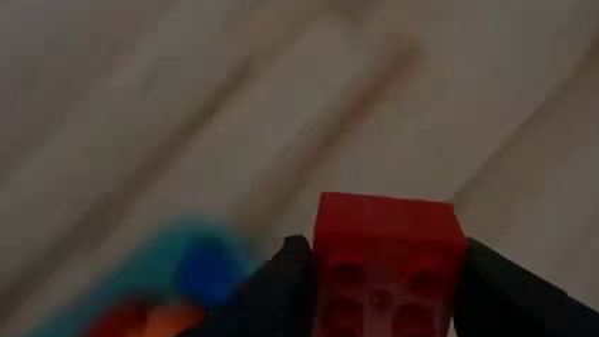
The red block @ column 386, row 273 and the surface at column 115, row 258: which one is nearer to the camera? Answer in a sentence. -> Of the red block @ column 386, row 273 and the surface at column 115, row 258, the lower depth value goes to the red block @ column 386, row 273.
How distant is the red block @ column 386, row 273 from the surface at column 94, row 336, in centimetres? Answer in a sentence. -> The distance of the surface at column 94, row 336 from the red block @ column 386, row 273 is about 21.4 centimetres.
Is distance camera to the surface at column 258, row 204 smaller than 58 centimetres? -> yep
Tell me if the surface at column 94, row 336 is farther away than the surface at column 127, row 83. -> nope
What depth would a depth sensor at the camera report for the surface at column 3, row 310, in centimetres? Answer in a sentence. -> In this image, the depth of the surface at column 3, row 310 is roughly 29.2 centimetres.
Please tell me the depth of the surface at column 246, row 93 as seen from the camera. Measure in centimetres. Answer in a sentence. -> Measured from the camera, the surface at column 246, row 93 is 28.5 centimetres away.
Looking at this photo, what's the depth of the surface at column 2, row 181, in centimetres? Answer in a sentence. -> The photo places the surface at column 2, row 181 at a depth of 29.9 centimetres.
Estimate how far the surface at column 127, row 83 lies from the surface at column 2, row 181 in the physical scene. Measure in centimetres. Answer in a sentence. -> The distance separating the surface at column 2, row 181 and the surface at column 127, row 83 is roughly 9.8 centimetres.
